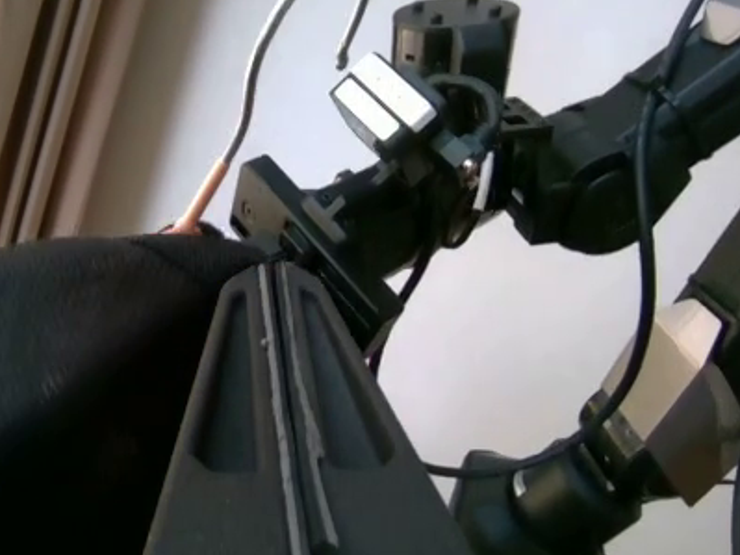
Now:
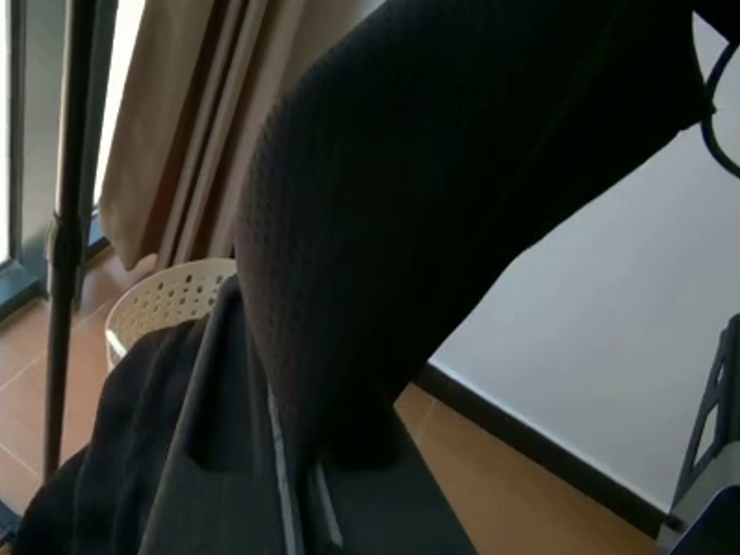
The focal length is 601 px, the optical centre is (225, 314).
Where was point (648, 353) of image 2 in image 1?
[445, 461]
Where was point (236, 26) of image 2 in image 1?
[40, 133]
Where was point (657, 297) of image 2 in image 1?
[448, 408]
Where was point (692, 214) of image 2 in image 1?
[469, 333]
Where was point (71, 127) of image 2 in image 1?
out of view
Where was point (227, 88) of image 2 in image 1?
[32, 191]
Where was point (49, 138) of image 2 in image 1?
out of view
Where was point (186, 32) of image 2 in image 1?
out of view
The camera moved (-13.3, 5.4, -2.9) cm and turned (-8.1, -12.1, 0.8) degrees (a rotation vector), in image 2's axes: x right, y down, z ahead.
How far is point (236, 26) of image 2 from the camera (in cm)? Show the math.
Same point in image 1: (40, 133)
Lens distortion: small
Without the rotation = (40, 133) rotated by (8.1, 12.1, -0.8) degrees = (163, 47)
Parallax in x = 163 - 236 = -73 px
Pixels from centre = 163 - 225 = -62 px
Depth = (focal length * move right - pixels from centre * move ahead) / parallax = (601 * (-13.3) - (-62) * (-2.9)) / (-73) = (-7993.3 - 179.8) / (-73) = -8173.1 / (-73) = 112.0 cm
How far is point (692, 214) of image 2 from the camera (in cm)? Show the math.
Same point in image 1: (469, 333)
Lens distortion: too large to triangulate
Depth ≈ 106.9 cm
